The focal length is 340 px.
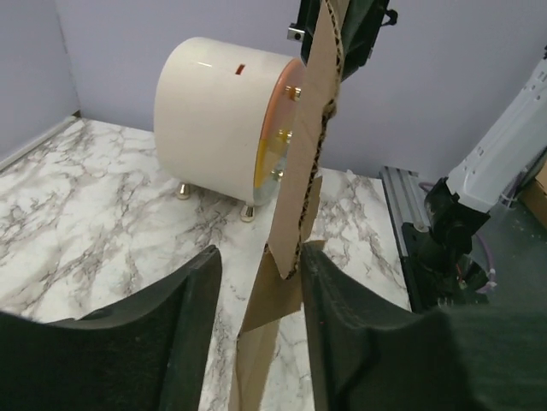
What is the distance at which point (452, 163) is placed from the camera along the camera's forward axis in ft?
2.574

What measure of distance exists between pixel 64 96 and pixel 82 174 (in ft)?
0.870

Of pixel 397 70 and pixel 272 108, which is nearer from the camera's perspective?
pixel 272 108

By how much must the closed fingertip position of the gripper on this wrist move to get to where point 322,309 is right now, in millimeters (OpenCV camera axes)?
(19, 6, -66)

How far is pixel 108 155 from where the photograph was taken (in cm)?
66.7

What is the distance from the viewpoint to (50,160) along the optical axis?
62.6 centimetres

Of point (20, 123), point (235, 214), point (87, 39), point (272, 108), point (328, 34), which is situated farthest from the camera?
point (87, 39)

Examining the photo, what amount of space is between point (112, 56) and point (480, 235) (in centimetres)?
85.9

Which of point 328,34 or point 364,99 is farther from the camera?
point 364,99

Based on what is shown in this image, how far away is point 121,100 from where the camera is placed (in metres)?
0.778

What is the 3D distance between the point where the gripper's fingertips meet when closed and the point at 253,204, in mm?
410

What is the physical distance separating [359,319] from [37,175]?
68.3 centimetres

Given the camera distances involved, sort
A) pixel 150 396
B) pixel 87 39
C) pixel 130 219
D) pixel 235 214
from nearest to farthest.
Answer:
pixel 150 396 < pixel 130 219 < pixel 235 214 < pixel 87 39

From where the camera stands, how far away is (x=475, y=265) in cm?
57.1

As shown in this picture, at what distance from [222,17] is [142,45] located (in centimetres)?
18.7

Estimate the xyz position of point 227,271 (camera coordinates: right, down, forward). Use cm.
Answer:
(-7.2, 9.1, 49.3)

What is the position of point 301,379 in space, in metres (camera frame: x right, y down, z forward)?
(0.029, 0.197, 0.388)

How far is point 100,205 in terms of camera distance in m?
0.555

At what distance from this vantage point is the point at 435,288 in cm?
52.5

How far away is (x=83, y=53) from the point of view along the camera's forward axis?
723 millimetres

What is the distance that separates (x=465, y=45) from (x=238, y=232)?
21.66 inches

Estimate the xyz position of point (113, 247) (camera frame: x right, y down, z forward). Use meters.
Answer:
(-0.240, 0.054, 0.490)

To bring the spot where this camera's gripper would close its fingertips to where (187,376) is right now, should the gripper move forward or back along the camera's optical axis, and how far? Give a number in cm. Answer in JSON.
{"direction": "back", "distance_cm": 6.2}

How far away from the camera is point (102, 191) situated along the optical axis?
0.581 m

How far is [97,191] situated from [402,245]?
1.798 feet

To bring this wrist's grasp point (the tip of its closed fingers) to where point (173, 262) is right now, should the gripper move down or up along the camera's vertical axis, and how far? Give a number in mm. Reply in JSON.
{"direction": "down", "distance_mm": 58}

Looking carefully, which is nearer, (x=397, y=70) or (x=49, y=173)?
(x=49, y=173)
